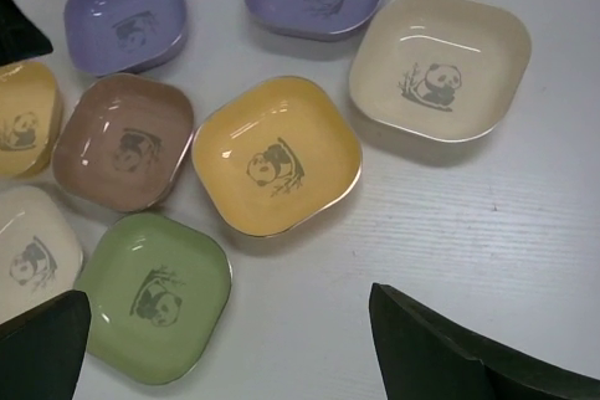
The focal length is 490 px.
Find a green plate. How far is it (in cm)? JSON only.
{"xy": [157, 281], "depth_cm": 47.7}
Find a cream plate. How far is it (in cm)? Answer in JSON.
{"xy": [440, 62], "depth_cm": 46.9}
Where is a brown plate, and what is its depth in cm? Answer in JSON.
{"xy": [126, 138], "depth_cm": 53.3}
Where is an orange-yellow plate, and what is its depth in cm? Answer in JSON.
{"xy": [277, 153], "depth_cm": 48.6}
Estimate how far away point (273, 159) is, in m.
0.485
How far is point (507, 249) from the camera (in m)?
0.415
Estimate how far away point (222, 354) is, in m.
0.447
